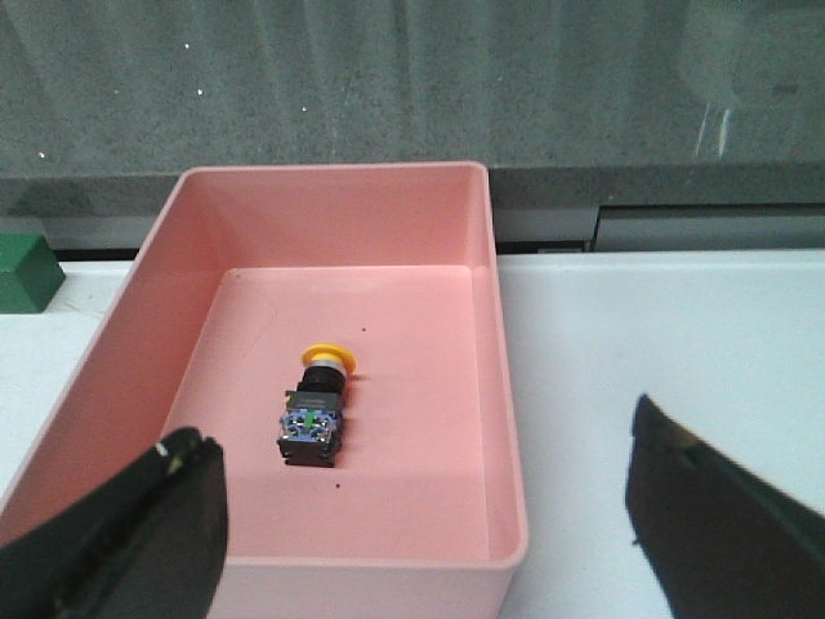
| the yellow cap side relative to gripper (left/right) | Left |
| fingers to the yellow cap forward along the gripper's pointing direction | 30.3 centimetres |
